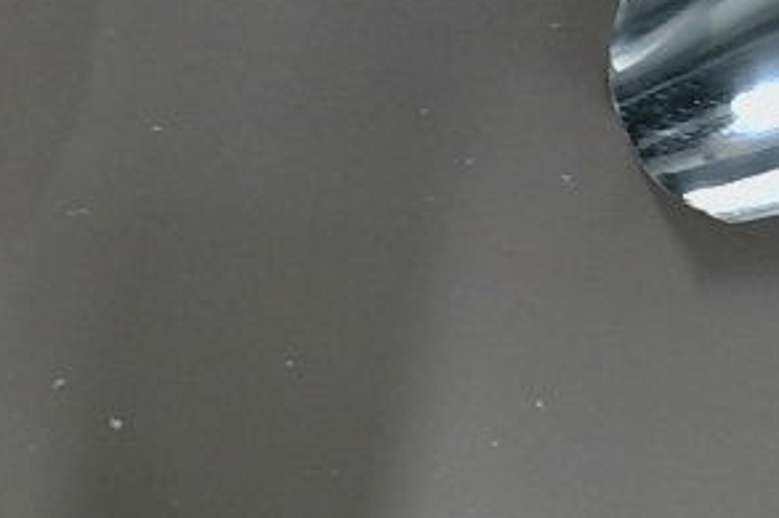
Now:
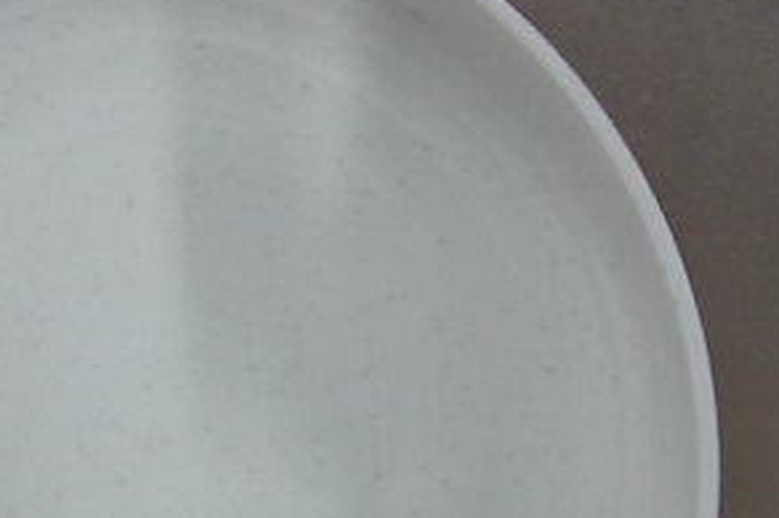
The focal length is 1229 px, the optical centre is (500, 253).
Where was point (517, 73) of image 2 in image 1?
out of view
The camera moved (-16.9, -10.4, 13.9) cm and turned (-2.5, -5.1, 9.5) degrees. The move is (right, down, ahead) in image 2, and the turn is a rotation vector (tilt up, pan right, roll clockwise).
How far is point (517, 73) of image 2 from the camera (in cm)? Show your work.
In image 1: out of view, so can't triangulate
Depth ≈ 20.2 cm
